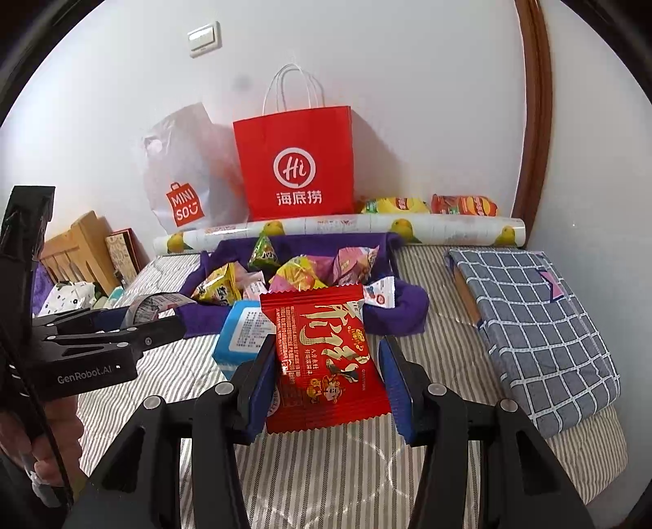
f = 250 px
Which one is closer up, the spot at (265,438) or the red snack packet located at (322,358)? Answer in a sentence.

That would be the red snack packet located at (322,358).

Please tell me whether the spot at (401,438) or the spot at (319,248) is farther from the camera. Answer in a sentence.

The farther one is the spot at (319,248).

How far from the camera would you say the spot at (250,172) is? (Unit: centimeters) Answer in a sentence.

Its depth is about 46.8 cm.

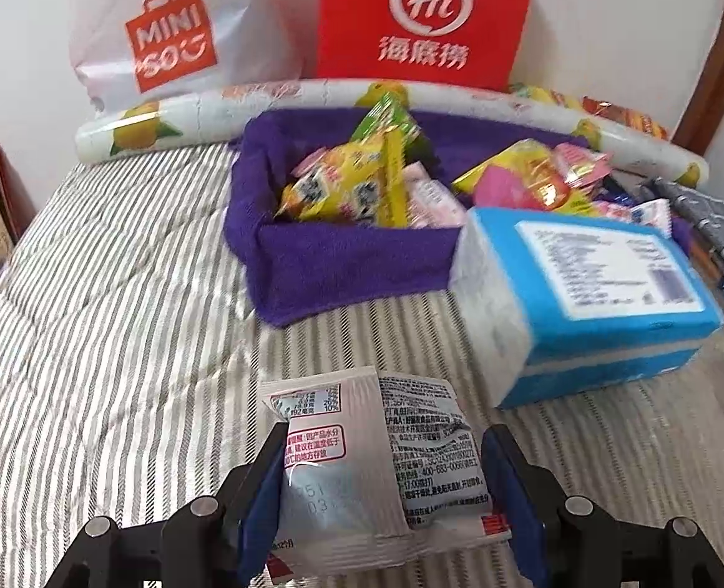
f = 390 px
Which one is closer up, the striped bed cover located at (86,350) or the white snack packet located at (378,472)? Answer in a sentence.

That would be the white snack packet.

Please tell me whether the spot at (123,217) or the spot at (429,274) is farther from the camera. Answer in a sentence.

The farther one is the spot at (123,217).

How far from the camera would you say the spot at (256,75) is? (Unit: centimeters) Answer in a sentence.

Its depth is about 34.6 cm.

